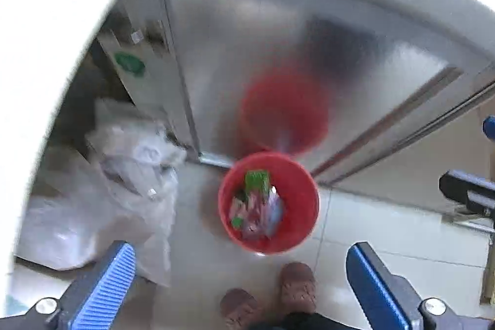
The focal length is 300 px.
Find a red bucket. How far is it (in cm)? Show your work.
Location: (295, 184)
Edge pixels: (226, 175), (310, 232)
Apparent size = sqrt((310 - 226)^2 + (232 - 175)^2) = 102 px
True size ≈ 23.2 cm
Depth = focal length * true size / apparent size = 300 * 23.2 / 102 = 68.2 cm
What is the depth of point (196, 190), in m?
0.832
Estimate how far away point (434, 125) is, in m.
0.338
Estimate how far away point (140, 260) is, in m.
0.657
